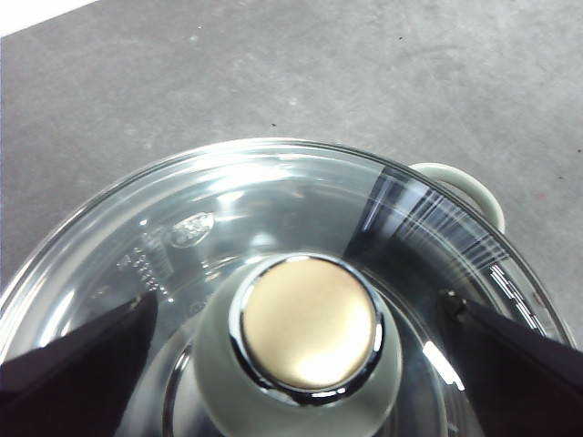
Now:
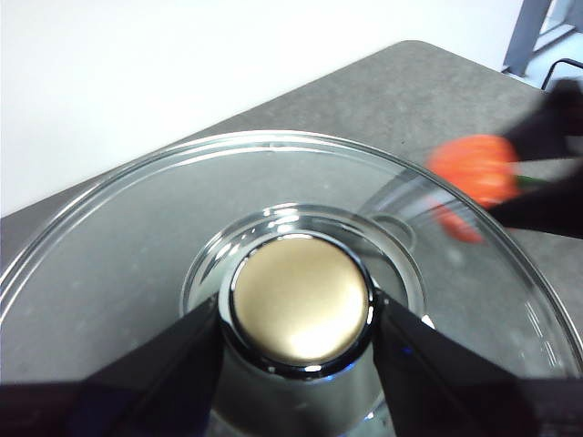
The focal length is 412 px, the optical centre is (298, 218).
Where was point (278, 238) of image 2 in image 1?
moved
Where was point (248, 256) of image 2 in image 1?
moved
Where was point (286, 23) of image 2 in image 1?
out of view
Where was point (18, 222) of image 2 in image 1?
out of view
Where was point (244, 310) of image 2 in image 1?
moved
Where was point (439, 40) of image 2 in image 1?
out of view
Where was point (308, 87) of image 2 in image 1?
out of view
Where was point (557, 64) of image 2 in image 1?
out of view
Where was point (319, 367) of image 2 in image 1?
moved
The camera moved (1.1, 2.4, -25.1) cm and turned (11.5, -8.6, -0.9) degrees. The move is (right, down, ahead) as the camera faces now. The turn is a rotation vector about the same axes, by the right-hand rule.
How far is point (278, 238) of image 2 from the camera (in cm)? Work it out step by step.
In image 1: it moved, so can't triangulate
Depth ≈ 12.0 cm
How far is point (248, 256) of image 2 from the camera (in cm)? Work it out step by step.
In image 1: it moved, so can't triangulate
Depth ≈ 11.6 cm
